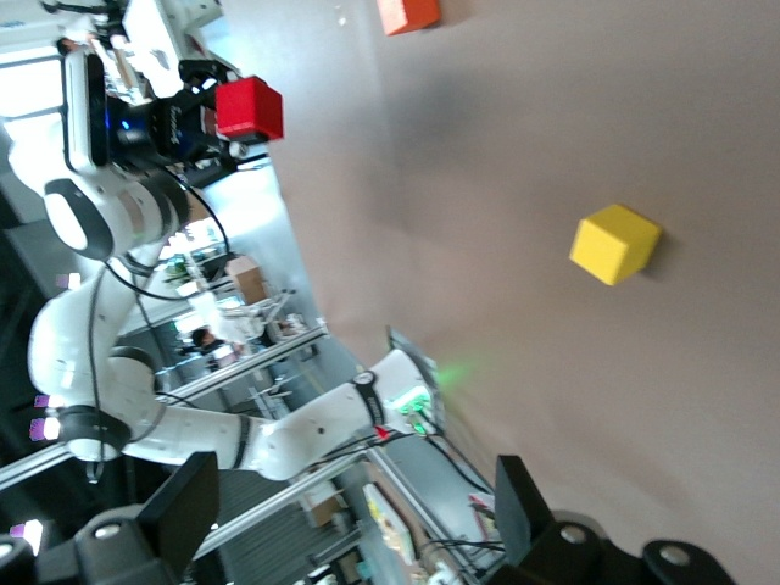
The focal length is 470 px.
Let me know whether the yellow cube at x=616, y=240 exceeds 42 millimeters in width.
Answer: Yes
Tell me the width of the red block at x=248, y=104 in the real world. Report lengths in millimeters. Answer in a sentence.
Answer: The span of the red block at x=248, y=104 from edge to edge is 63 millimeters.
